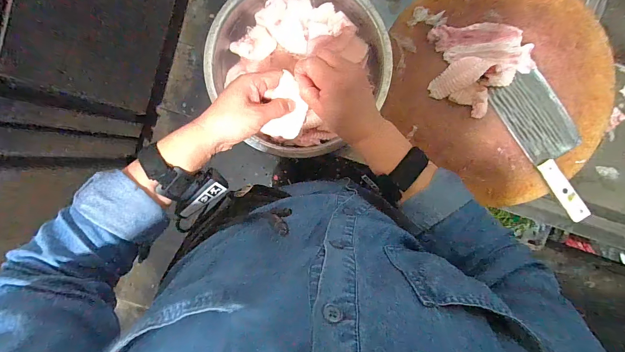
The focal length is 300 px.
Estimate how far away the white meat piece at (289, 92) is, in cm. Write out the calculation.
Opposite edges: (286, 69), (279, 138)
Physical size ~ 9.1 cm
Size in the image = sqrt((286 - 279)**2 + (138 - 69)**2) = 69 px
Distance = focal length * physical size / size in the image = 300 * 9.1 / 69 = 39.6 cm
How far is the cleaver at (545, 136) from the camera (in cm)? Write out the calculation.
Opposite edges: (502, 86), (588, 216)
Physical size ~ 27.3 cm
Size in the image = sqrt((588 - 502)**2 + (216 - 86)**2) = 156 px
Distance = focal length * physical size / size in the image = 300 * 27.3 / 156 = 52.5 cm
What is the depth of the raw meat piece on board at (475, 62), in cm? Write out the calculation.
Opposite edges: (434, 45), (534, 45)
Physical size ~ 17.3 cm
Size in the image = 534 - 434 = 100 px
Distance = focal length * physical size / size in the image = 300 * 17.3 / 100 = 51.9 cm
